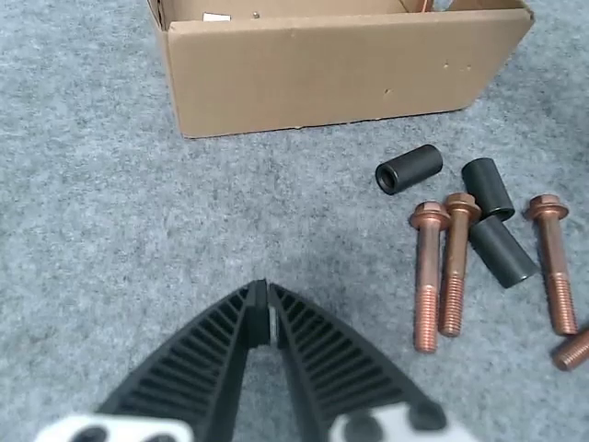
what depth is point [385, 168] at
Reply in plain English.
The camera is separated from point [385, 168] by 20.2cm.

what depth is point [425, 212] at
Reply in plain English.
The camera is separated from point [425, 212] by 19.0cm.

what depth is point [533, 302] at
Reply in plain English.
The camera is separated from point [533, 302] by 19.1cm.

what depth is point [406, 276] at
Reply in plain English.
The camera is separated from point [406, 276] by 19.0cm.

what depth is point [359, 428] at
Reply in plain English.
The camera is separated from point [359, 428] by 7.4cm.

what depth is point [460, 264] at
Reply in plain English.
The camera is separated from point [460, 264] by 18.2cm.

